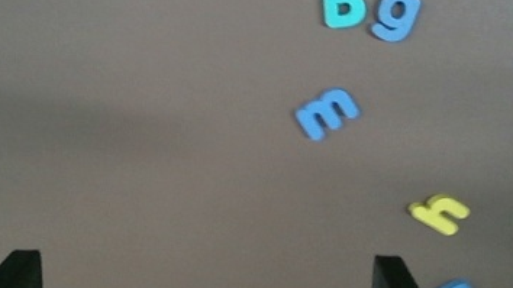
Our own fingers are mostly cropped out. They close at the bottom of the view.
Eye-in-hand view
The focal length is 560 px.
From the tips of the fingers, how far is it to the blue letter at column 391, row 28, in inches? Digits only.
9.7
